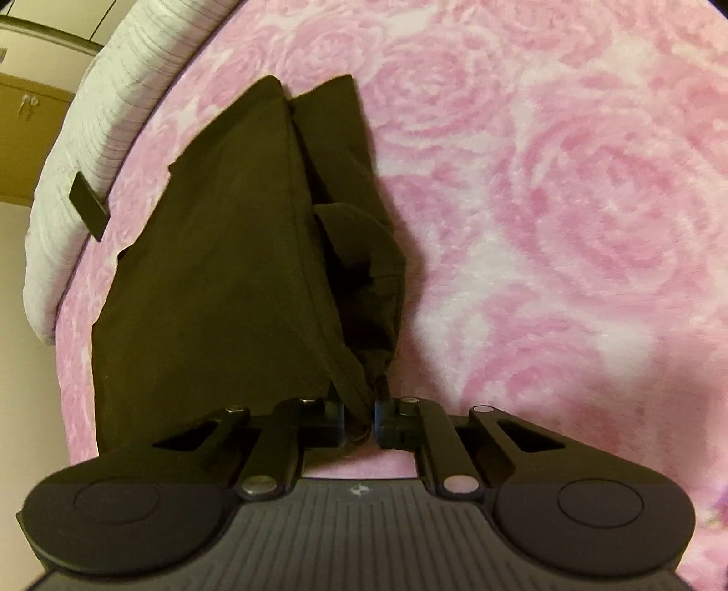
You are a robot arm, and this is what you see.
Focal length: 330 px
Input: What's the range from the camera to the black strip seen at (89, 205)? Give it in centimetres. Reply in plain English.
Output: Approximately 50.9 cm.
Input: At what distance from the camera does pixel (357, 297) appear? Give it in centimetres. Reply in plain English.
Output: The camera is 15.7 cm from pixel (357, 297).
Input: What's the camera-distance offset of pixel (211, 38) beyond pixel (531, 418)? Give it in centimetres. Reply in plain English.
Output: Around 24.9 cm, I think.
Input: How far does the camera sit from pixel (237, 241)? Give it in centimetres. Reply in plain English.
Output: Estimated at 21.4 cm.
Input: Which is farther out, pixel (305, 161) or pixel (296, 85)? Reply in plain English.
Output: I'd go with pixel (296, 85).
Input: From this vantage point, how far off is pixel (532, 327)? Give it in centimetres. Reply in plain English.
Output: Somewhere near 14.1 cm.
